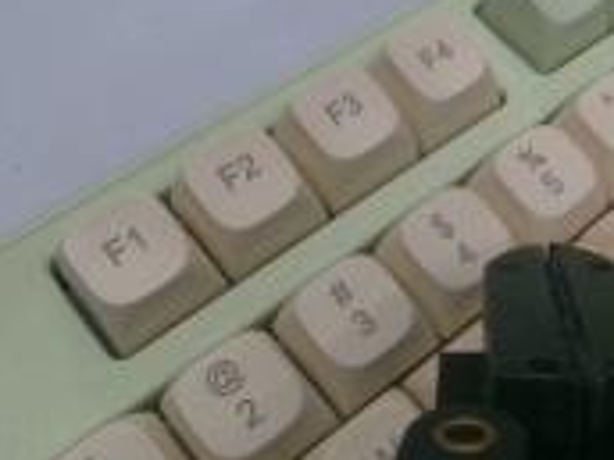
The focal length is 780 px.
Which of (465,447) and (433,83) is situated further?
(433,83)

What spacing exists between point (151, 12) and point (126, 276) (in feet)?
0.328

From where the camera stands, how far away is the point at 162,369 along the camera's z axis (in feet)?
0.377

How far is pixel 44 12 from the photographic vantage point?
19.8cm

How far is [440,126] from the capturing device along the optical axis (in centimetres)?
12.8

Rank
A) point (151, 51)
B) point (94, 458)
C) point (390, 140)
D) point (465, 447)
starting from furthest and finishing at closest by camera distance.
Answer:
point (151, 51) → point (390, 140) → point (94, 458) → point (465, 447)

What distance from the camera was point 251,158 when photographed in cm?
12.0

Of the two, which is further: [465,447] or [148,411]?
[148,411]

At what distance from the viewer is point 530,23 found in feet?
0.445

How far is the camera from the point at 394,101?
12.9 cm

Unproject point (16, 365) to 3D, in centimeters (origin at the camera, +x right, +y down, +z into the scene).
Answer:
(-4.0, 1.9, 11.7)

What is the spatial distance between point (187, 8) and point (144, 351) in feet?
0.342

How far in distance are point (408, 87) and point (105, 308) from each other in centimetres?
5.7

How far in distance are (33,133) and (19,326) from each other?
6.9cm

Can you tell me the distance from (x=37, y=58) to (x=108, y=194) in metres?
0.074

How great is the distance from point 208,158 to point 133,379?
3.3 cm

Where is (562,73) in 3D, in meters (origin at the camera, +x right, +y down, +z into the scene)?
(0.046, -0.029, 0.137)

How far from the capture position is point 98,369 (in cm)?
11.6

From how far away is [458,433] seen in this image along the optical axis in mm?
69

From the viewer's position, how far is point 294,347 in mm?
111

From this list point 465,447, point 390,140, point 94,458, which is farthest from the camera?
point 390,140

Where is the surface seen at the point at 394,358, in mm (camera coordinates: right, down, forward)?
(12, 18, 108)

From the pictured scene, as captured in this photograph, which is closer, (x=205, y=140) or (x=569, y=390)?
(x=569, y=390)
